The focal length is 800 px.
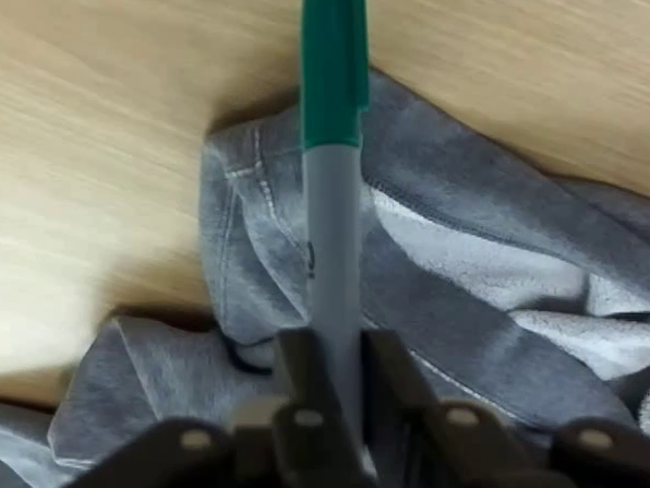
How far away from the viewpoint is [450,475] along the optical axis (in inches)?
4.61

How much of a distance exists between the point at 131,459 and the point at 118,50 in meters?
0.27

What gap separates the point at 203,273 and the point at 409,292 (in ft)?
0.39

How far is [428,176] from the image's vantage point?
14.36 inches

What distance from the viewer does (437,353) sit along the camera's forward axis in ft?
1.34

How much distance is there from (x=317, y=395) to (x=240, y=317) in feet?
0.97

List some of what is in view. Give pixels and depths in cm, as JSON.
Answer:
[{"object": "marker", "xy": [333, 176], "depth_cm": 17.0}]

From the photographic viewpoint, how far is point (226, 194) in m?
0.39

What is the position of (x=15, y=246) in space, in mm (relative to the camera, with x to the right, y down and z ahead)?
(-180, 1, 447)

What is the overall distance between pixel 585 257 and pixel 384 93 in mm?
117

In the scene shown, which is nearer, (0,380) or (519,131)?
(519,131)

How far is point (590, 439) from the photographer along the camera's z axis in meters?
0.13

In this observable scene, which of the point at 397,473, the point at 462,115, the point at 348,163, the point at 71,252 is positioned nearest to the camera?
the point at 397,473

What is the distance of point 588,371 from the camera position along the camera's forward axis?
44.6 cm

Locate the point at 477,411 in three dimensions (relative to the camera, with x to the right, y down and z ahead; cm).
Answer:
(2.4, 2.7, 13.4)

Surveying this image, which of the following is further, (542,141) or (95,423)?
(95,423)

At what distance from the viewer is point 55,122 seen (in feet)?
1.24

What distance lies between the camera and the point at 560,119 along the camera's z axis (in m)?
0.36
